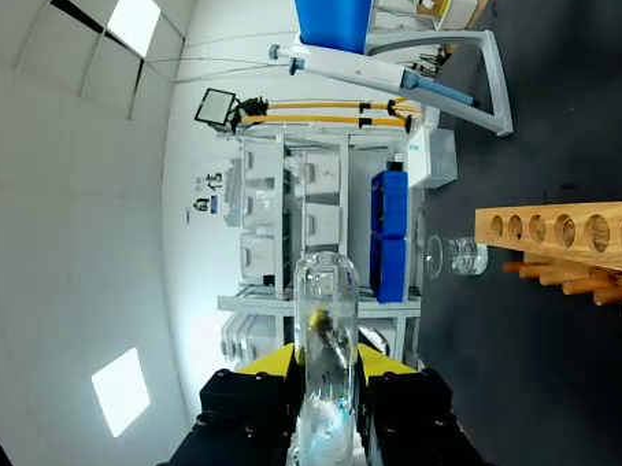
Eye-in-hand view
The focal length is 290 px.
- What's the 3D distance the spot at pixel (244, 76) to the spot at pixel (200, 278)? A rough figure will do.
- About 1.9 m
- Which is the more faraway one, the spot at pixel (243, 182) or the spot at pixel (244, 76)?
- The spot at pixel (244, 76)
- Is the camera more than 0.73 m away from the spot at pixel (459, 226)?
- No
